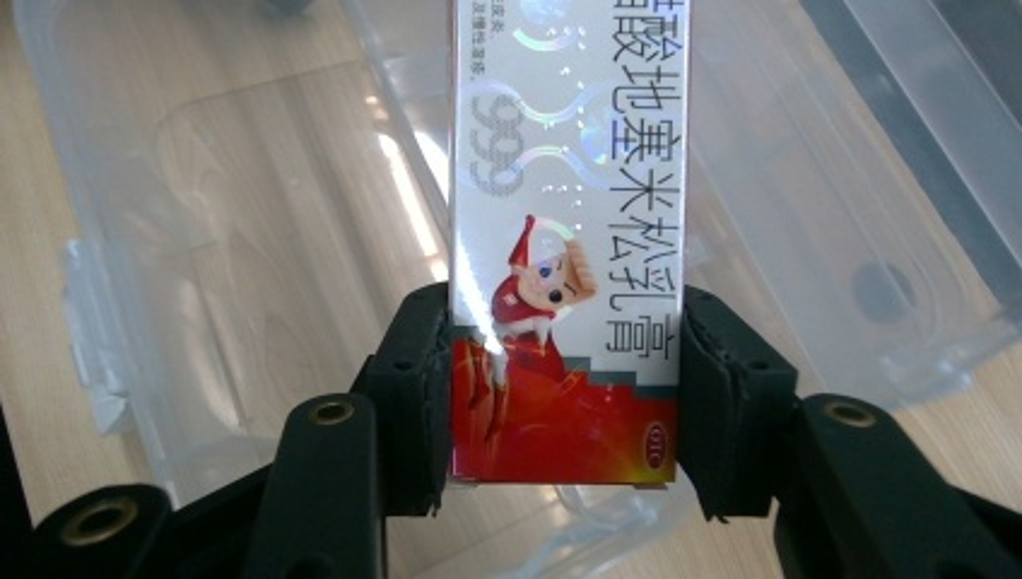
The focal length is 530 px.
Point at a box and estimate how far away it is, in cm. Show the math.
Position in the image: (570, 68)
Edges: (455, 239), (682, 243)
Apparent size = sqrt((682 - 455)**2 + (243 - 239)**2) = 227 px
Physical size ~ 3.6 cm
Distance = focal length * physical size / apparent size = 530 * 3.6 / 227 = 8.4 cm
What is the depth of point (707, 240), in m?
0.353
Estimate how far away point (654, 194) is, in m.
0.084
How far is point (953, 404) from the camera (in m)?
0.353
